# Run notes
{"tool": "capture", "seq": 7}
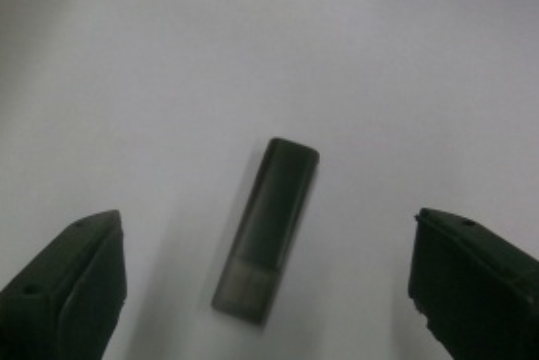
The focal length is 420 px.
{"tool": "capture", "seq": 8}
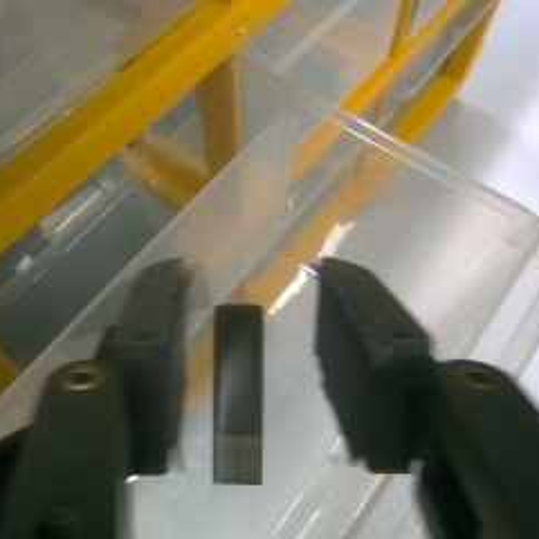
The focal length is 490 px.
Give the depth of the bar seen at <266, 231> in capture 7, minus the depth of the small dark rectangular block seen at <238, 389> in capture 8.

-3.1 centimetres

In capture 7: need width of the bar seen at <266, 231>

1.8 centimetres

